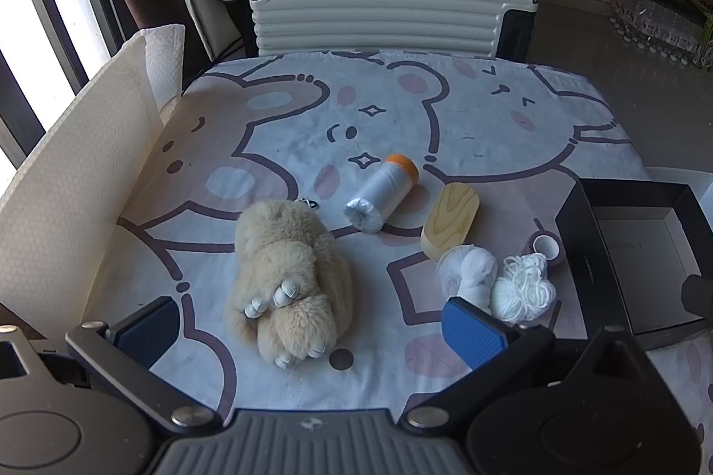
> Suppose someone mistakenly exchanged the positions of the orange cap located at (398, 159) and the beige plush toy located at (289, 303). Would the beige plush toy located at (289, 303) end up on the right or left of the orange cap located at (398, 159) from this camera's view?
Right
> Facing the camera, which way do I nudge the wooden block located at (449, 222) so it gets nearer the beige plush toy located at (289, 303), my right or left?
Right
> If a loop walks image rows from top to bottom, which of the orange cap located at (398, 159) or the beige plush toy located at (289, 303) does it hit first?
The orange cap
